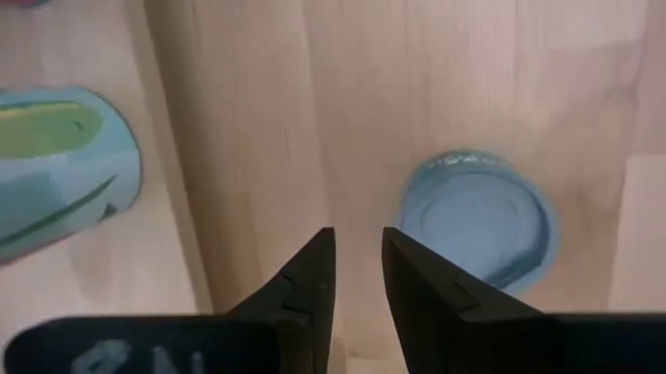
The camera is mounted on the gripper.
Relative to the camera, point x=206, y=55 sits at a depth of 180 millimetres.
Between point x=506, y=338 and point x=272, y=171, the one closer to the camera is point x=506, y=338.
From the lens, point x=428, y=331 is about 73 millimetres away.
Seen from the camera, point x=212, y=63 lies at a depth of 180 millimetres.
The z-distance from the camera to point x=68, y=297 is 194 millimetres.
